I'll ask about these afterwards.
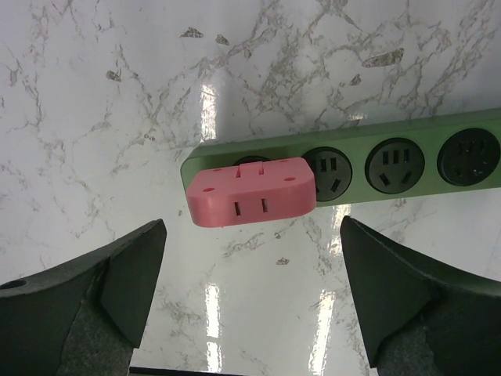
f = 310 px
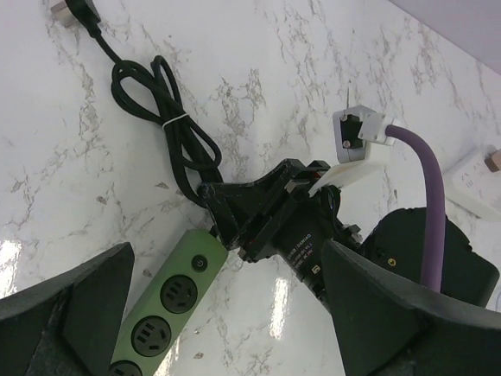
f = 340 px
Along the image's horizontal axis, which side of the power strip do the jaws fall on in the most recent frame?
right

